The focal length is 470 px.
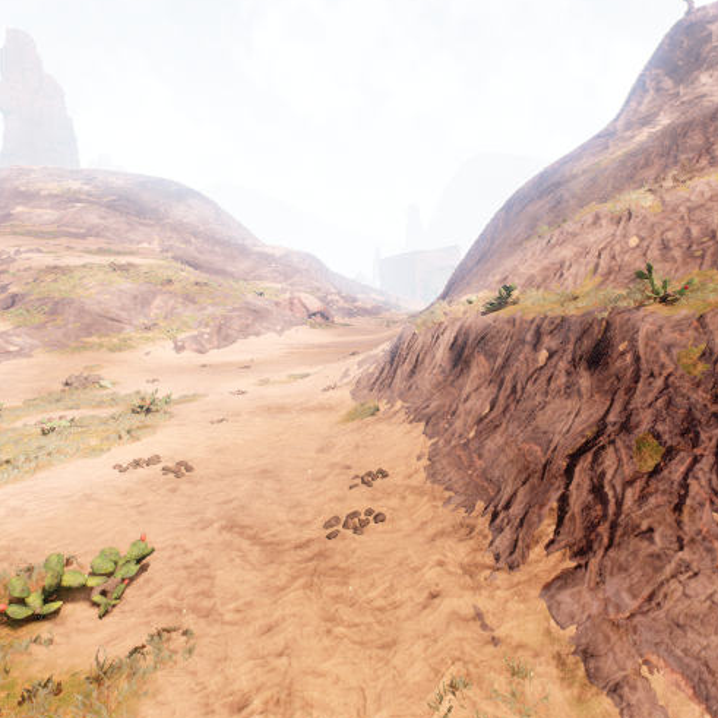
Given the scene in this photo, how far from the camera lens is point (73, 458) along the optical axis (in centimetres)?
1017

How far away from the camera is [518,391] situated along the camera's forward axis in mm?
7106

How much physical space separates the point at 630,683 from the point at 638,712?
162 mm

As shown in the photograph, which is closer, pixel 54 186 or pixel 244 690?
pixel 244 690

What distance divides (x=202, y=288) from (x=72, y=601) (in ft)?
112

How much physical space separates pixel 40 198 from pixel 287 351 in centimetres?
4931

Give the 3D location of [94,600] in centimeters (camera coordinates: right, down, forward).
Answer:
(-258, 234, 499)

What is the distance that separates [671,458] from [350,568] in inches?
133

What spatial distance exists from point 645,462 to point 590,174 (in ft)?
59.1

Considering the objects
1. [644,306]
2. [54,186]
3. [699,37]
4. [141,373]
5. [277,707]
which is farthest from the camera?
[54,186]

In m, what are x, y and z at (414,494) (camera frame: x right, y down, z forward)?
(0.78, 1.84, 6.60)

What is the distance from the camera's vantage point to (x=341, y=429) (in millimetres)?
10167

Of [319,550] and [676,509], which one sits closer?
[676,509]

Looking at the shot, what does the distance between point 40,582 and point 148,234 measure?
5725 cm

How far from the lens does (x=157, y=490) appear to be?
317 inches

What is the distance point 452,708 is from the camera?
3372 mm

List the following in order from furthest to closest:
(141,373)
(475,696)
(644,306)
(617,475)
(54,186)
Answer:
(54,186), (141,373), (644,306), (617,475), (475,696)

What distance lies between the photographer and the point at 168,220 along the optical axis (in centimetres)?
6251

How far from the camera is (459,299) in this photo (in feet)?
45.6

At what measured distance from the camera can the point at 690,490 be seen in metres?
3.77

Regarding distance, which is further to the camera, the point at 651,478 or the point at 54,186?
the point at 54,186

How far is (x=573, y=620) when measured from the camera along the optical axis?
3603mm

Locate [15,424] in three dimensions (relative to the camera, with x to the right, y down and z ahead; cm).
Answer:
(-964, 177, 1399)
